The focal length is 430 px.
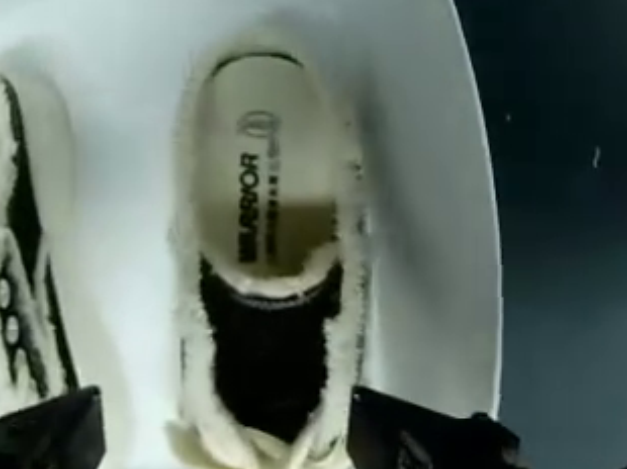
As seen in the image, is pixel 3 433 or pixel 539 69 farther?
pixel 539 69

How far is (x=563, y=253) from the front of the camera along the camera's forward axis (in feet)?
0.790

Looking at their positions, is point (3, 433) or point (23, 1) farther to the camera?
point (23, 1)

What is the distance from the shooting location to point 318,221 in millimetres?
197

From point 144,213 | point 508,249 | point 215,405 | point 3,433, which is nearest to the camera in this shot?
point 3,433

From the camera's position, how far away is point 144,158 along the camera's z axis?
0.694 feet

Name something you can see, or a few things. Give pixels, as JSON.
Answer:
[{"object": "upright shoe", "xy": [263, 273]}]

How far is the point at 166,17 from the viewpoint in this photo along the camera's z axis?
0.671 ft

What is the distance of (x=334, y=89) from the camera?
179mm

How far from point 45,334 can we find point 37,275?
0.028 m

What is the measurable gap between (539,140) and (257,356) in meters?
0.205

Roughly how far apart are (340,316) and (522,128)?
7.00 inches

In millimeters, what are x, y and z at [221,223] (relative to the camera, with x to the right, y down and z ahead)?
(-42, -5, 193)

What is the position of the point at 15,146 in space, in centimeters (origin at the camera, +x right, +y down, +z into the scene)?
(-13.4, -4.2, 15.8)

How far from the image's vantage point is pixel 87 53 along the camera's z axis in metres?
0.202

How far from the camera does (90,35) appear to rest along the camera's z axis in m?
0.201

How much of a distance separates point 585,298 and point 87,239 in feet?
1.036

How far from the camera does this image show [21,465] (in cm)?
5.1
